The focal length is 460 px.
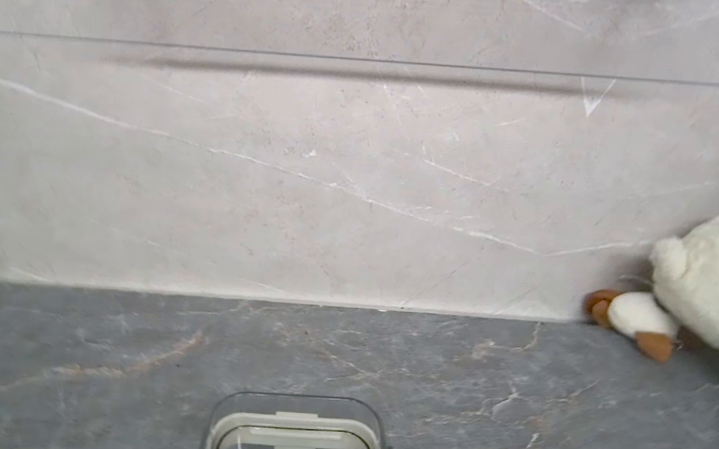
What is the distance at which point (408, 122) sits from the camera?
45.1 centimetres

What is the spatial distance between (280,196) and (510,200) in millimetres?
231

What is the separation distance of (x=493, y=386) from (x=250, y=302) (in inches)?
9.56

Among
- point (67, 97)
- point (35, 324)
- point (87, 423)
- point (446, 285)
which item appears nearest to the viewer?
point (87, 423)

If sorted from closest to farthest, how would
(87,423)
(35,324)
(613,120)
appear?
(87,423), (35,324), (613,120)

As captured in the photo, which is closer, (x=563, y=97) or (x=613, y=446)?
(x=613, y=446)

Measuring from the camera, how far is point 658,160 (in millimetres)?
478

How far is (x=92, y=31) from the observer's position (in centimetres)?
40.7

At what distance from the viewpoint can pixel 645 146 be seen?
1.549 feet

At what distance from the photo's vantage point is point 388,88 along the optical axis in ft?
1.44

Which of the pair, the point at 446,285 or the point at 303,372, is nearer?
the point at 303,372

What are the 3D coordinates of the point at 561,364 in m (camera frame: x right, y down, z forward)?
(0.182, 0.121, 0.431)

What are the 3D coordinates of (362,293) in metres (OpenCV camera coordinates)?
(0.001, 0.073, 0.514)

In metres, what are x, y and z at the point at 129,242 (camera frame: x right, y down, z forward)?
(-0.249, 0.019, 0.479)

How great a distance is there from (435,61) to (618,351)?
309 mm

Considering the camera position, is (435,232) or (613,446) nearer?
(613,446)

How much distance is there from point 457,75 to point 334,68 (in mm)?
110

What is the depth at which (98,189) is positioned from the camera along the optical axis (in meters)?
0.46

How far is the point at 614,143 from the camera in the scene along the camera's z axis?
469mm

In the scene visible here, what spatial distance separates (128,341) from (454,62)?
0.37 meters

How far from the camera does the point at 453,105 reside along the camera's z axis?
44.8cm

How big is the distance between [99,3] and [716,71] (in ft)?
1.78

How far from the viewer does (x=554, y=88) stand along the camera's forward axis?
0.45 metres
